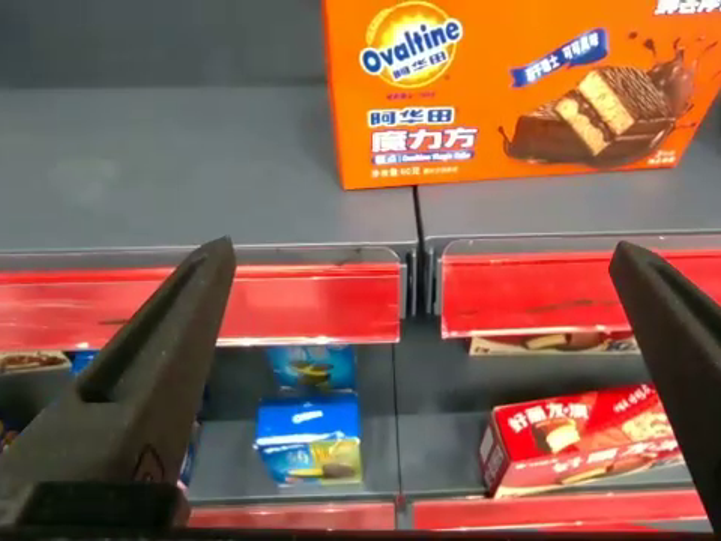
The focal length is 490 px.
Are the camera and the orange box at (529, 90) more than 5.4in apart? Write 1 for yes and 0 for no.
1
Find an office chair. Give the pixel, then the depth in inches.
I can't spot any office chair.
